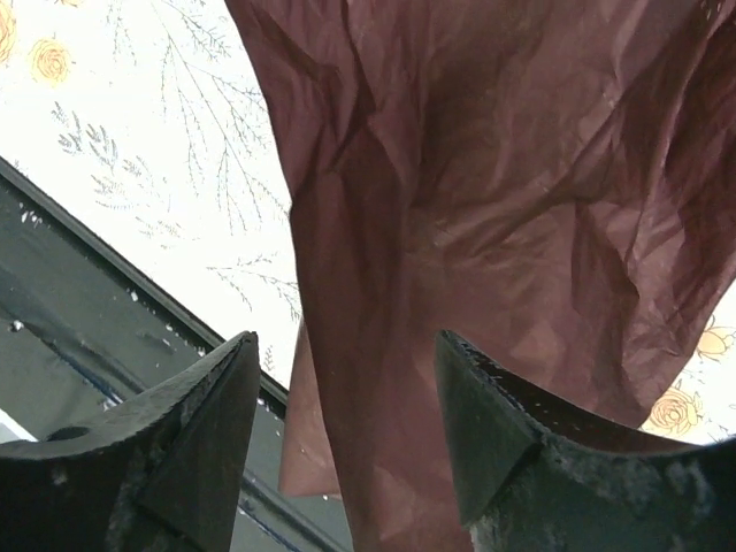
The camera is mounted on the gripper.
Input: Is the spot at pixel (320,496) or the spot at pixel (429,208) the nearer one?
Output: The spot at pixel (429,208)
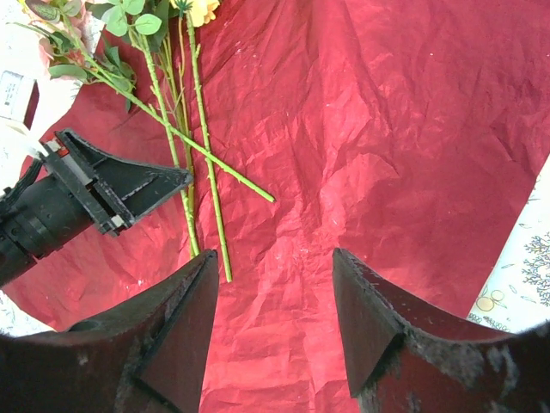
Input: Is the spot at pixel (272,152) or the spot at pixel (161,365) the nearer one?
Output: The spot at pixel (161,365)
